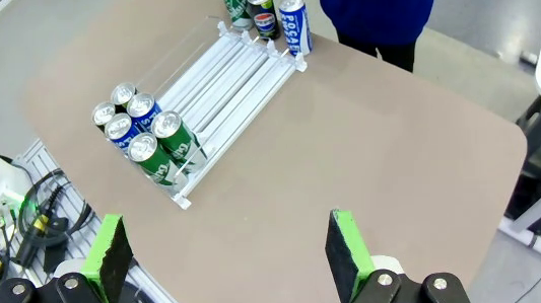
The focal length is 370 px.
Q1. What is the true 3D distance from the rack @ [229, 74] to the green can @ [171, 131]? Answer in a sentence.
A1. The actual distance between the rack @ [229, 74] and the green can @ [171, 131] is close to 26.5 cm.

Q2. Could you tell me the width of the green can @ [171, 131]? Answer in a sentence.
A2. The breadth of the green can @ [171, 131] is about 5.2 cm.

